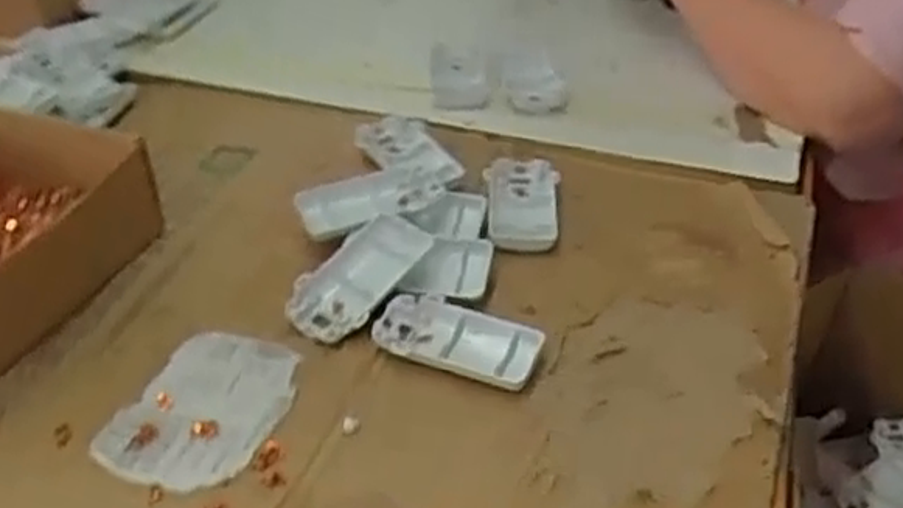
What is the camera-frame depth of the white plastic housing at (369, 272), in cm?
65.6
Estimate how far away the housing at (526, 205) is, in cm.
74.7
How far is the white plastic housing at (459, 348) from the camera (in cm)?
63.5
